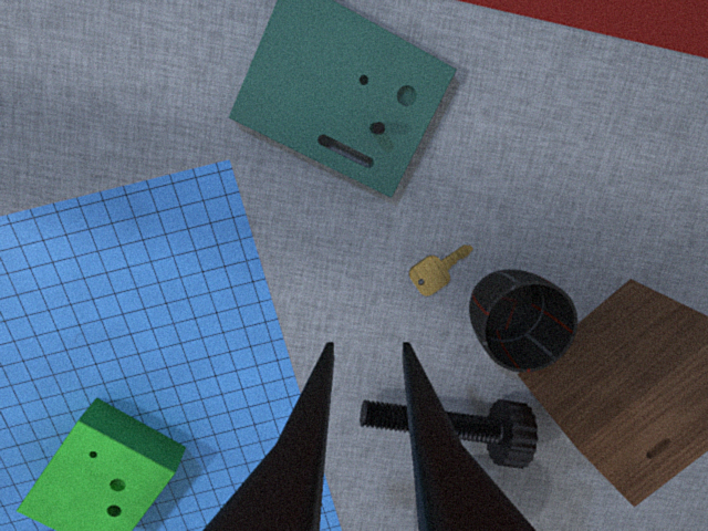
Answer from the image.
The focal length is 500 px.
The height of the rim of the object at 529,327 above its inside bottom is 39 millimetres.
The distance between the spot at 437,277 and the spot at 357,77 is 117 millimetres.
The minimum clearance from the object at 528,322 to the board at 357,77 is 69 millimetres.
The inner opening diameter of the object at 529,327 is 47 millimetres.
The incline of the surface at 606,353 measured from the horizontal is 90 deg.
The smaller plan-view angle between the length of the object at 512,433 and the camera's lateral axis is 11 deg.
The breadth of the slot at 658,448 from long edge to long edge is 6 millimetres.
